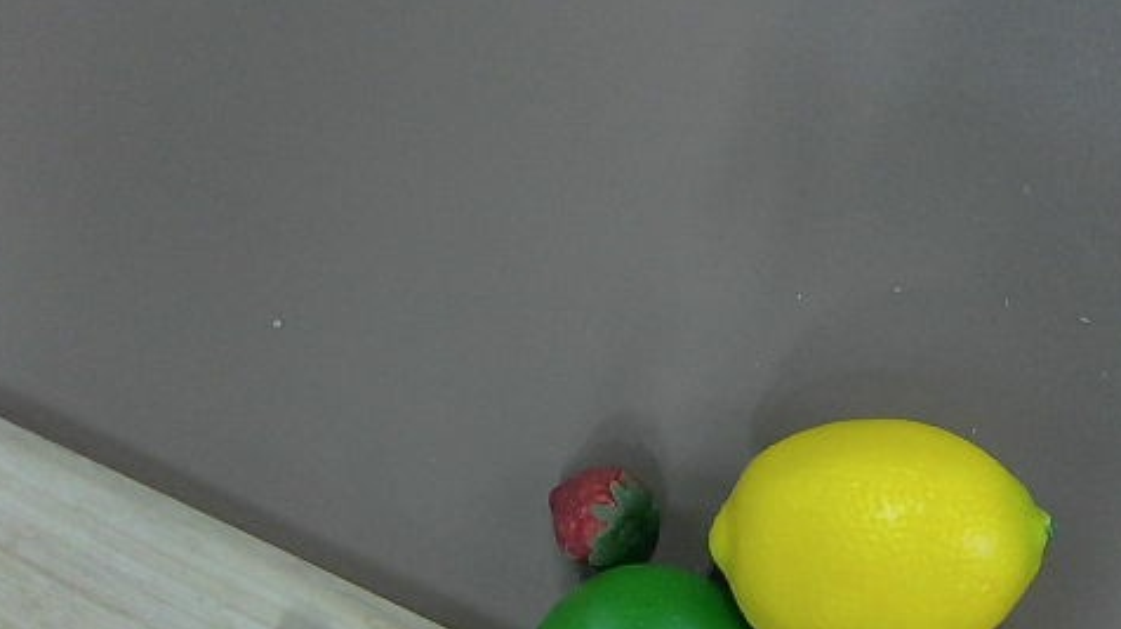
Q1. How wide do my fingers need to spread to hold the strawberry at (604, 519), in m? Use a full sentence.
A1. The real-world width of the strawberry at (604, 519) is close to 0.033 meters.

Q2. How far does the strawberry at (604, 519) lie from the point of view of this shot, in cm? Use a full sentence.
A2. Looking through the camera, the strawberry at (604, 519) is about 32.9 centimeters away.

